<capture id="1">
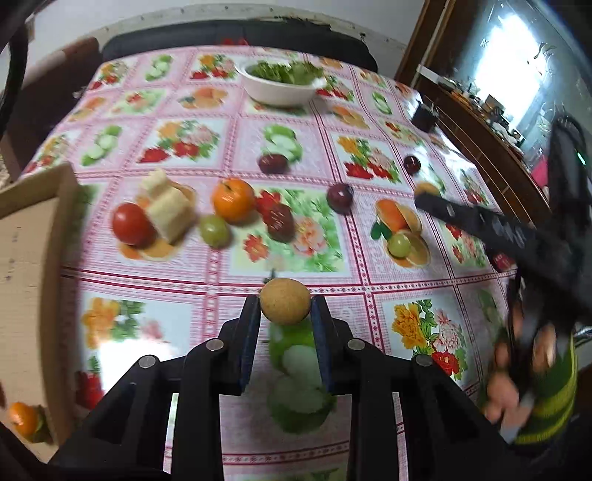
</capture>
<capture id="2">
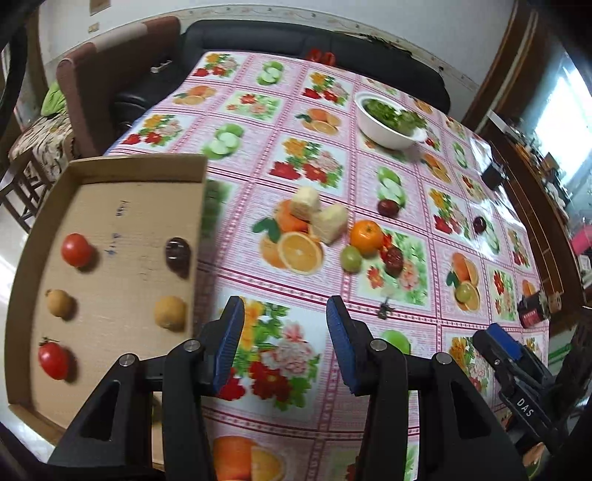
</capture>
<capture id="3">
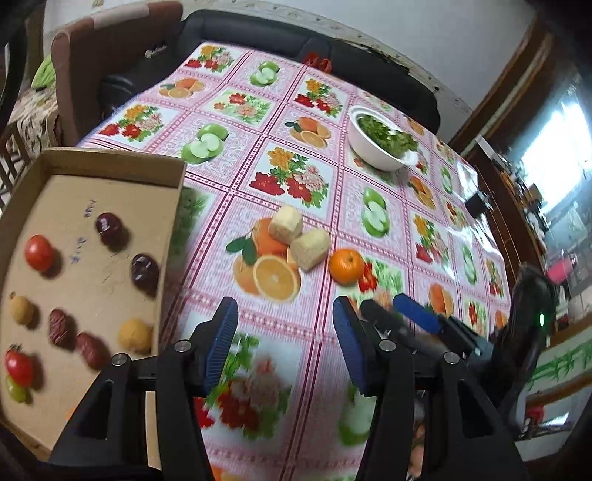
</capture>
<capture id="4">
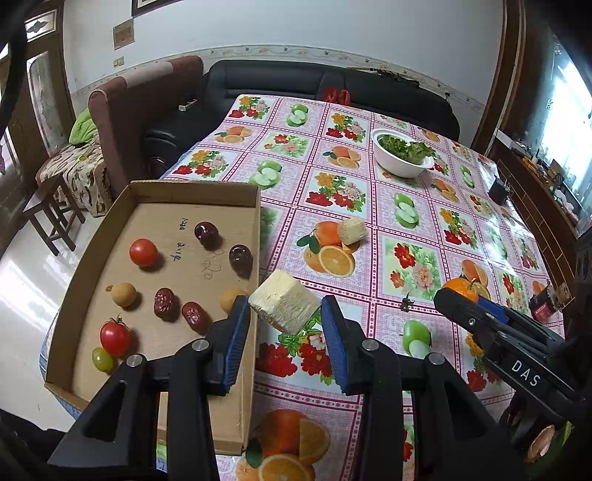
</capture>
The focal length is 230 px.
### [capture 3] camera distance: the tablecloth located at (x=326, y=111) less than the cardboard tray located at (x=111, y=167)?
Nope.

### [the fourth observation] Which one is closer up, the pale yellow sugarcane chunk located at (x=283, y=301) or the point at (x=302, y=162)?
The pale yellow sugarcane chunk located at (x=283, y=301).

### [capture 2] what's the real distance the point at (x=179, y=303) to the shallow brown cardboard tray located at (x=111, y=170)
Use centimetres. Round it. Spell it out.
Twenty centimetres.

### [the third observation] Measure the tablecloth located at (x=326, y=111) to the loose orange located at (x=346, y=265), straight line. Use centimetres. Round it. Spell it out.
Thirty-three centimetres.

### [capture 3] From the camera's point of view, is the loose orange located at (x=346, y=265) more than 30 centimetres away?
Nope.

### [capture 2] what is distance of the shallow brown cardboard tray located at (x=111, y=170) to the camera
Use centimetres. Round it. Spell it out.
Twenty-one centimetres.

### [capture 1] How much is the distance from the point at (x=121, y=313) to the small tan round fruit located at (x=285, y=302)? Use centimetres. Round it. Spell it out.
Twelve centimetres.

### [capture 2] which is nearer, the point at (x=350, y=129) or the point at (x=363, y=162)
The point at (x=363, y=162).

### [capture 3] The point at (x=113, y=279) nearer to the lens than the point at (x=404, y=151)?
Yep.

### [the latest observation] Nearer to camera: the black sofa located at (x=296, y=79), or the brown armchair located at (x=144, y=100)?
The brown armchair.

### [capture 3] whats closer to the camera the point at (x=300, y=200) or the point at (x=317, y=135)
The point at (x=300, y=200).

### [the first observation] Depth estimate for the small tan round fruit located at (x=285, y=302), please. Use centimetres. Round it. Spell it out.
Eleven centimetres.

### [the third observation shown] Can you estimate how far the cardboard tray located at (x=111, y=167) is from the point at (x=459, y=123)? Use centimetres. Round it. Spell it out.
One hundred ninety-four centimetres.

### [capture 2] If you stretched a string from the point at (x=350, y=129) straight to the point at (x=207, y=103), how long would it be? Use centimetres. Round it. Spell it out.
Twenty-six centimetres.

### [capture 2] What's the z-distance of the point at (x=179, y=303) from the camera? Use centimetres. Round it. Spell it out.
Fifteen centimetres.

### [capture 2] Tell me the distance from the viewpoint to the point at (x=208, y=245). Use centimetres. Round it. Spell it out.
Twenty-one centimetres.

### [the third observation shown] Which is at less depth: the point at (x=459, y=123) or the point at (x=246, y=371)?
The point at (x=246, y=371).

